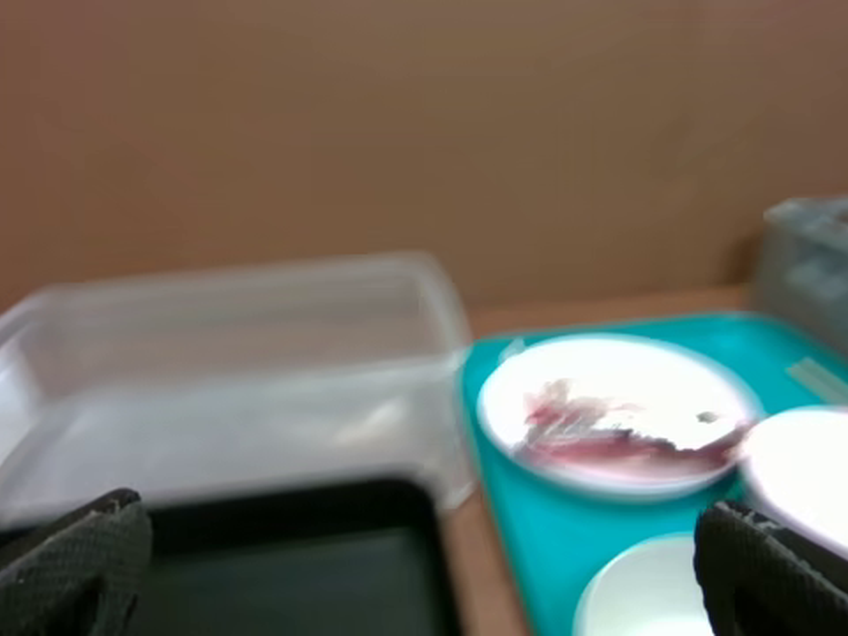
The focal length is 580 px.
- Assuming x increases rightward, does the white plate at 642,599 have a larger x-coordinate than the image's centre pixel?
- Yes.
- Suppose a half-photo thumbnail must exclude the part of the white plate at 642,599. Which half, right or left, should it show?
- Left.
